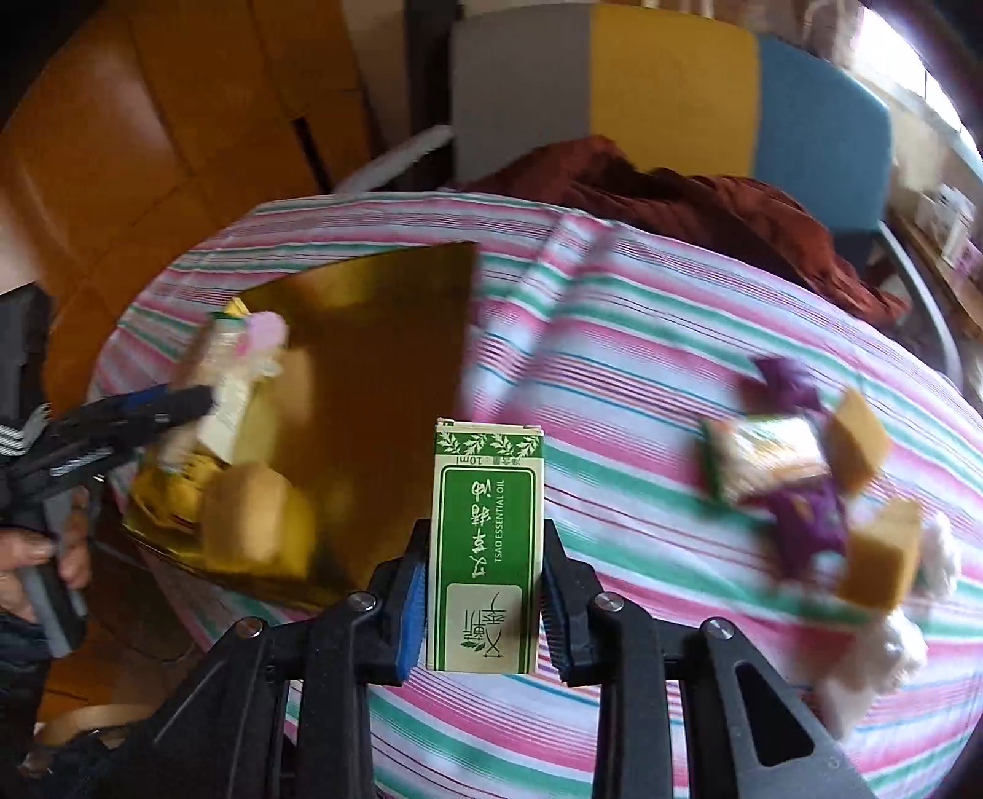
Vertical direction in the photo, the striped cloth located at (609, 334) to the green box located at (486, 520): down.
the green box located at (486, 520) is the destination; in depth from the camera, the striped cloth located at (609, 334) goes closer
